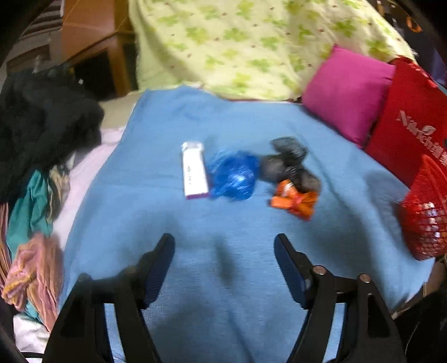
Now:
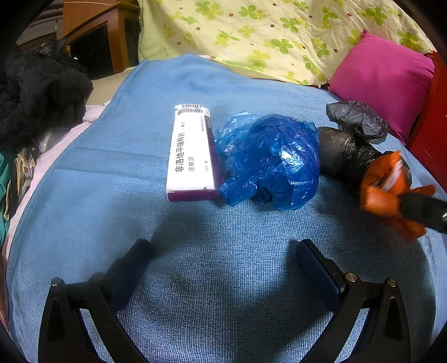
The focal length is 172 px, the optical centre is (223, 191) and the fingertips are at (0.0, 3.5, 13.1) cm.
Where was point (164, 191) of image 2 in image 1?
[184, 195]
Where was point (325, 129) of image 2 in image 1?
[268, 156]
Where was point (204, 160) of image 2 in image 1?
[201, 178]
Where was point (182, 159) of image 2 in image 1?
[190, 178]
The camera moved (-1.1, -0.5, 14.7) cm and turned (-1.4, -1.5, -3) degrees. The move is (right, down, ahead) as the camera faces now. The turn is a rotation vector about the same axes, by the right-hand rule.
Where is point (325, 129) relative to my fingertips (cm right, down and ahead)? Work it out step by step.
Match in image 1: (268, 156)
Lens distortion: too large to triangulate
Estimated depth ≈ 13.6 cm
Right of the camera ≈ 9.7 cm
Down from the camera ≈ -6.0 cm
From the fingertips = (right, down, depth) − fingertips = (9.7, -6.0, 13.6) − (0.0, 3.5, 13.1) = (9.7, -9.5, 0.5) cm
Between the fingers? no
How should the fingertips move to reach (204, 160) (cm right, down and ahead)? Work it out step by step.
Match in image 1: (201, 178)
Lens distortion: small
With the camera's turn undone = (201, 178) rotated by (1.4, 1.5, 3) degrees = (206, 173)
Parallax in y = 173 − 160 = 13 px
Pixels from centre = 173 − 191 = -18 px
Depth = (focal length × move down − pixels from centre × move ahead) / parallax = (172 × (-0.5) − (-18) × 14.7) / 13 = (-86 − (-264.6)) / 13 = 178.6 / 13 = 13.7 cm
Right of the camera = (x − centre x) × depth / focal length = (204 − 223) × 13.7 / 172 = -1.5 cm
Down from the camera = (y − centre y) × depth / focal length = (160 − 191) × 13.7 / 172 = -2.5 cm
From the fingertips = (right, down, depth) − fingertips = (-1.5, -2.5, 13.7) − (0.0, 3.5, 13.1) = (-1.5, -6.0, 0.6) cm
Between the fingers? no
